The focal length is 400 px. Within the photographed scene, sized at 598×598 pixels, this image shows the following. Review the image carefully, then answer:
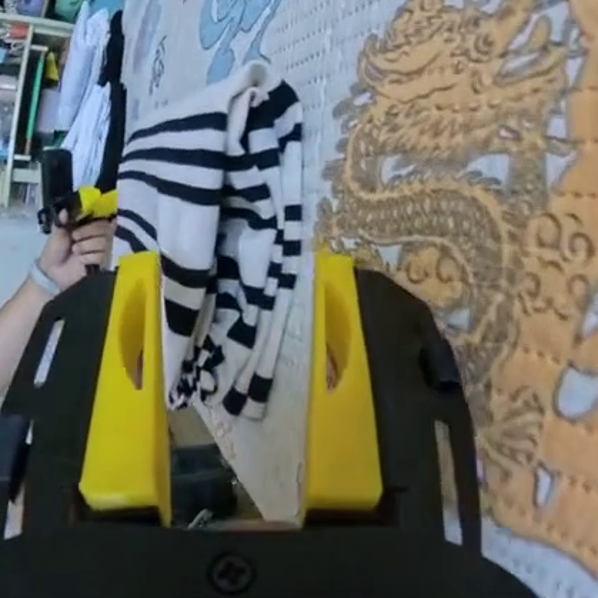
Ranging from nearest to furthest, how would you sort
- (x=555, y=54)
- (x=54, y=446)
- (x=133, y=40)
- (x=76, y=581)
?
(x=76, y=581) → (x=54, y=446) → (x=555, y=54) → (x=133, y=40)

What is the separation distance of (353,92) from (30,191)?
3120 millimetres

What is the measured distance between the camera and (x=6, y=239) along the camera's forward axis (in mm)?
2500

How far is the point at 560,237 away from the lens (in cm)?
11.2

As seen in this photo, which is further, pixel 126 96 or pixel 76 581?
pixel 126 96

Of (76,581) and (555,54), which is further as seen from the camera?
(555,54)

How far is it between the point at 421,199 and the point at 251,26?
0.738 feet

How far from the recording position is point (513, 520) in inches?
4.54

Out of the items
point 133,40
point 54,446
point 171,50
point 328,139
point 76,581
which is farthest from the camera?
point 133,40

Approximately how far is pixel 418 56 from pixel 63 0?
10.692 feet

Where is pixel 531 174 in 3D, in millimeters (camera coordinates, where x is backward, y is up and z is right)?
(-119, 39, 78)

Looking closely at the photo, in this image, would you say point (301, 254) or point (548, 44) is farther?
point (301, 254)

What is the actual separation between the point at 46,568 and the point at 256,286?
8.08 inches

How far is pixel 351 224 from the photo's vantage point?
0.612 ft

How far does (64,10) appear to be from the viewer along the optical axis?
210.0cm

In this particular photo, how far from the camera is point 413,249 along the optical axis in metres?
0.159

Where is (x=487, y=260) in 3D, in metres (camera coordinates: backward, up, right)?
(-0.133, 0.012, 0.066)

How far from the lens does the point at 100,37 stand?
0.828 m

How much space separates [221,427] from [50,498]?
0.248 meters

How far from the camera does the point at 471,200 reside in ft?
0.450

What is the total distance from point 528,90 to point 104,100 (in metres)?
0.878

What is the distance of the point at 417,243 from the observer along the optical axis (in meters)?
0.158

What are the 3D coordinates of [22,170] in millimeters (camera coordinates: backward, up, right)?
(-2426, 943, -2047)
